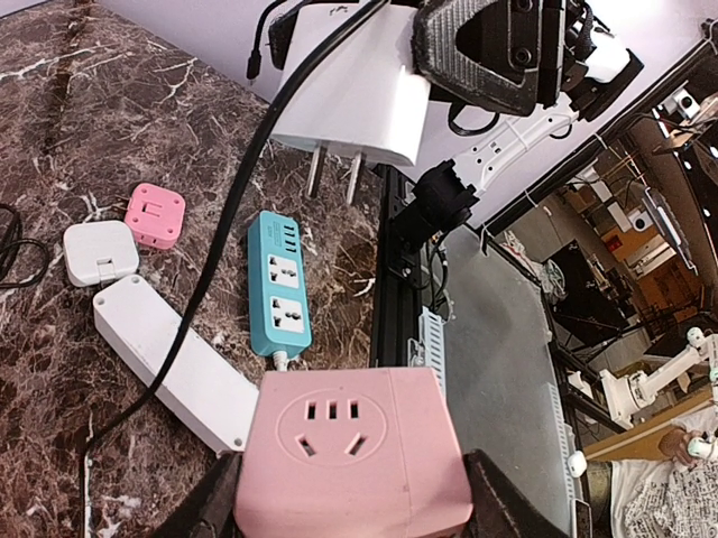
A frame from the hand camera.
In this image, which is closer: the pink socket cube @ (155, 212) or the white power strip @ (210, 397)?
[A] the pink socket cube
[B] the white power strip
[B] the white power strip
gripper aperture needed for the teal power strip @ (281, 327)?
[A] 0.097 m
[B] 0.055 m
[C] 0.171 m
[D] 0.301 m
[B] 0.055 m
